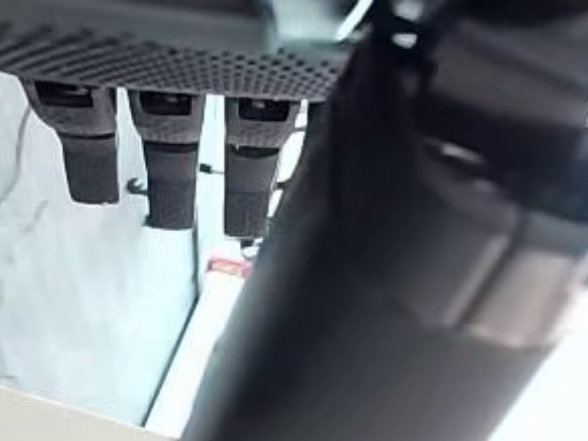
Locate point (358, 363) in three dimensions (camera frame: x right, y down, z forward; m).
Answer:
(0.006, 0.014, 0.060)

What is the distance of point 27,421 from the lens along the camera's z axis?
0.369 metres

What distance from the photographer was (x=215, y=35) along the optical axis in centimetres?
6.9

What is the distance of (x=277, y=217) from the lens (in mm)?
68

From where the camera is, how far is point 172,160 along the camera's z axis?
147 mm

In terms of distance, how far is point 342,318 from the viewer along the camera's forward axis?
58 mm

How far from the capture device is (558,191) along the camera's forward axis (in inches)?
2.22

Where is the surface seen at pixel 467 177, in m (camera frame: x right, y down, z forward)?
(0.015, -0.004, 0.055)

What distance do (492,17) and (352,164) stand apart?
18 mm

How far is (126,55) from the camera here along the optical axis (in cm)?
7.7

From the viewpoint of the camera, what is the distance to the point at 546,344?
6.1cm

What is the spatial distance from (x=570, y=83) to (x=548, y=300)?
2.0 cm

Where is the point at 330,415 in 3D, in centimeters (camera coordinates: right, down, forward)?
(0.4, 2.1, 6.4)

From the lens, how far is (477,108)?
0.191 ft

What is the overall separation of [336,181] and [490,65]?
1.7cm
